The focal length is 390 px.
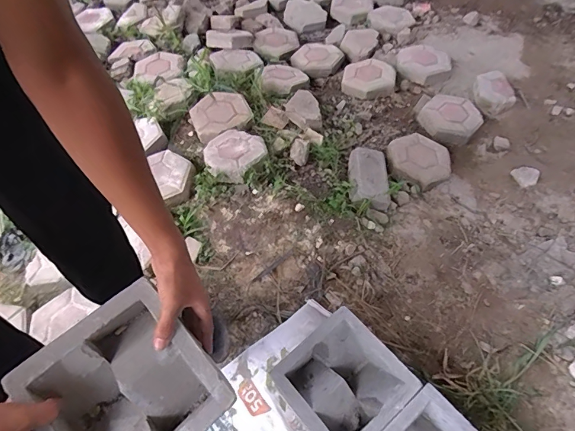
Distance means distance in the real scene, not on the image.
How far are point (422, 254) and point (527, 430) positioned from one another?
44.8cm

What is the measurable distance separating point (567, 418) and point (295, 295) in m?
0.64

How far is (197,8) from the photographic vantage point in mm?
1774

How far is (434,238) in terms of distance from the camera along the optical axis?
1.11 metres

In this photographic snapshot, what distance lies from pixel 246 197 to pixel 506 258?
0.77 meters

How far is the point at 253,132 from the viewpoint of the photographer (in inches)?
51.91

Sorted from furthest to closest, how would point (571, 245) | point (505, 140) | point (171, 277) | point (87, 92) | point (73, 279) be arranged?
point (505, 140) > point (571, 245) > point (73, 279) > point (171, 277) > point (87, 92)

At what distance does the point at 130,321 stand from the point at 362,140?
102.4 centimetres

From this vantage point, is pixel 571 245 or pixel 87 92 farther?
pixel 571 245

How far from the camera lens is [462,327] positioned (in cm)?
94.7

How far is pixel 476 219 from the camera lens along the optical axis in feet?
3.95

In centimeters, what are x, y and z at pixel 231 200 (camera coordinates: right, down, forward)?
(-16.8, -4.3, 116.4)

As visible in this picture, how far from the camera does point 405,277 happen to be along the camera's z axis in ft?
3.34

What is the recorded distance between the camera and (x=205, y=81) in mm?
1409

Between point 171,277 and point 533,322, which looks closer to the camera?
point 171,277

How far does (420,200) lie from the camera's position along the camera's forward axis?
1.21 metres

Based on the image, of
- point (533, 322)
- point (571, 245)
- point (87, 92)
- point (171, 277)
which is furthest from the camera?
point (571, 245)

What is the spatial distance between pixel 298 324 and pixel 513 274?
2.024 feet

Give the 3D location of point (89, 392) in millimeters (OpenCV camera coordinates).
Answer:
(-254, 227, 499)

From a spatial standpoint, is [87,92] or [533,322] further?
[533,322]

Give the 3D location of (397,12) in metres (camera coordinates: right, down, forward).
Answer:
(0.503, -0.928, 1.782)

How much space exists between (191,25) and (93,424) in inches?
64.96

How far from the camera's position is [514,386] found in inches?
33.58
